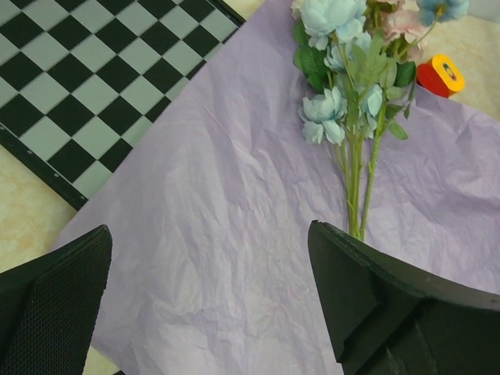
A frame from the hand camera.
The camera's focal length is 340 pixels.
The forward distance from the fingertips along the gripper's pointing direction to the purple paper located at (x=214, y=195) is 149 mm.
